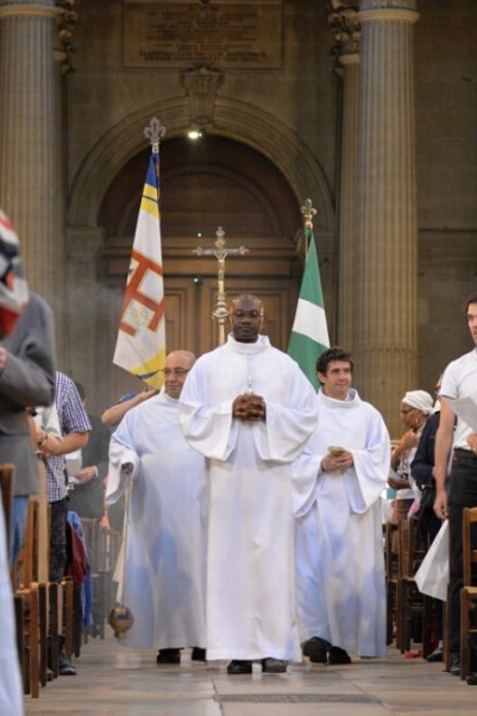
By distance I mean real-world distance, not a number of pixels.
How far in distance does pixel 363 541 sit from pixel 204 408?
5.23 feet

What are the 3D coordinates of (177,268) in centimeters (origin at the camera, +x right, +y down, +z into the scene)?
(-70, -104, 2506)

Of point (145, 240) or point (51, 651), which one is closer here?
point (51, 651)

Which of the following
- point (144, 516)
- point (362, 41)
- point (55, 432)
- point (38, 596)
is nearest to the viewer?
point (38, 596)

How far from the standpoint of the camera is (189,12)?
81.6ft

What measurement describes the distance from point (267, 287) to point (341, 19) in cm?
329

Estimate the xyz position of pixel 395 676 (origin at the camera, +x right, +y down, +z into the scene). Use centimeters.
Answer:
(82, 166, 1129)

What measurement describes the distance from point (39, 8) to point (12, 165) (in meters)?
1.65

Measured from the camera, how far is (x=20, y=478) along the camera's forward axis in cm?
745

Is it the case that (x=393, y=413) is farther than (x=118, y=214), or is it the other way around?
(x=118, y=214)

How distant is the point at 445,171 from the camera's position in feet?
81.0

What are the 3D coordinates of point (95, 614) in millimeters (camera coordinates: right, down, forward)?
(-1273, 2285, 19286)

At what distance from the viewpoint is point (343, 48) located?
2431cm

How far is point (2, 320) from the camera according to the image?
4374 millimetres

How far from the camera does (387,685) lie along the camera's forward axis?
10.4 meters

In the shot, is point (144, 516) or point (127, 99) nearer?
point (144, 516)

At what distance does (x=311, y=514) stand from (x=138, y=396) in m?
2.14

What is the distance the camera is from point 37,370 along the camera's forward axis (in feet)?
21.8

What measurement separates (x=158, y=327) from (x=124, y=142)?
702 cm

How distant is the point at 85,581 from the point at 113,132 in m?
10.3

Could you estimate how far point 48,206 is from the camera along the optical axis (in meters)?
21.6

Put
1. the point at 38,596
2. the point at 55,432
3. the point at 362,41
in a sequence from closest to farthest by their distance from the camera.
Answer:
the point at 38,596
the point at 55,432
the point at 362,41

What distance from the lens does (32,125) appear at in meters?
21.8
